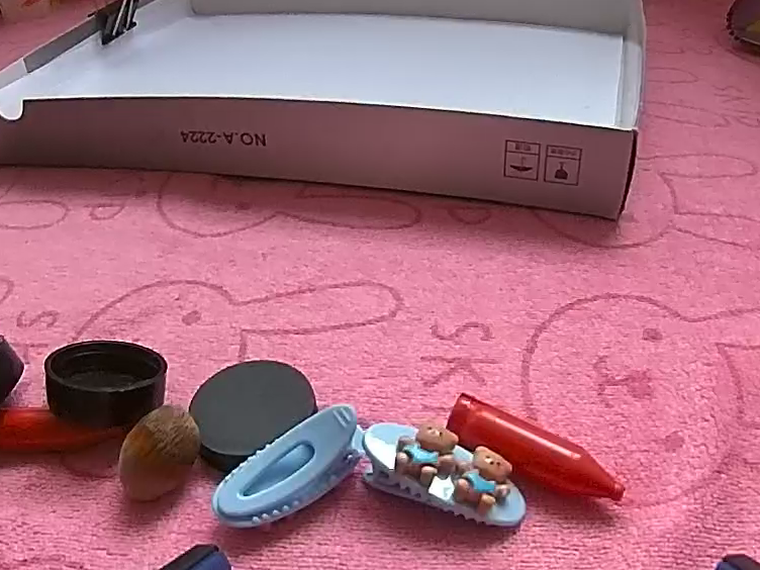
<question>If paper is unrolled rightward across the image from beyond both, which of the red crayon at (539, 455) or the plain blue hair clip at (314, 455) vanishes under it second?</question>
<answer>the red crayon</answer>
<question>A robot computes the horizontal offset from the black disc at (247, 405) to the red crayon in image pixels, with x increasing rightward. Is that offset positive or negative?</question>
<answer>positive</answer>
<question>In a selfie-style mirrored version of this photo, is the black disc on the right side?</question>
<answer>yes</answer>
